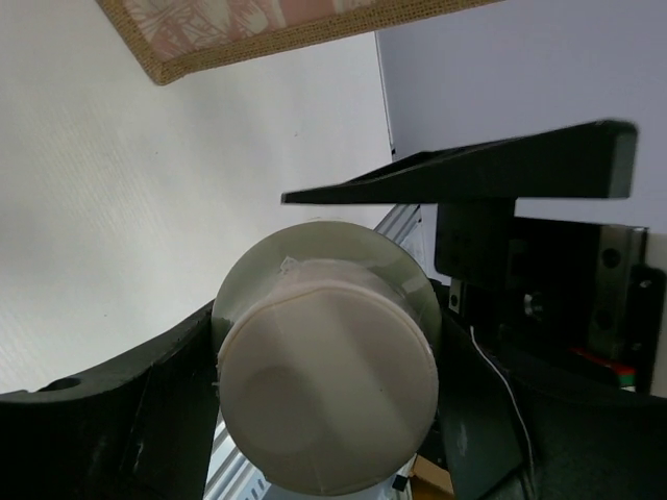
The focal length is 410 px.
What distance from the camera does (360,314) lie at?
0.085m

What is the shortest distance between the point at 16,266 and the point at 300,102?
0.310 m

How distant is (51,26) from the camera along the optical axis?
9.12 inches

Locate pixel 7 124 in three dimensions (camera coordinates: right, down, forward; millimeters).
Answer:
(-177, -70, 217)

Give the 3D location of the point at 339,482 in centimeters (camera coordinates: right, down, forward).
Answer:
(0.1, 5.1, 8.9)

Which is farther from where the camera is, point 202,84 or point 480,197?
point 202,84

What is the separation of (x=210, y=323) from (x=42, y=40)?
0.731 feet

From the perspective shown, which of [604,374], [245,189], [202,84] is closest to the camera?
[604,374]

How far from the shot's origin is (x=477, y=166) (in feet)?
0.443

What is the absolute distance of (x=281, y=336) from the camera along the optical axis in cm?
8.4

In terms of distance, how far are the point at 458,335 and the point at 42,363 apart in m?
0.252

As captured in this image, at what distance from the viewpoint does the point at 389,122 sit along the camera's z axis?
2.206ft

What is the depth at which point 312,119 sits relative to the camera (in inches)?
18.19

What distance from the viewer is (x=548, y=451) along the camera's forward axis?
6.1cm

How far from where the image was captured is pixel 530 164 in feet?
0.409

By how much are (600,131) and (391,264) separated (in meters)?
0.068

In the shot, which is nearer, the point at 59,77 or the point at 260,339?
the point at 260,339
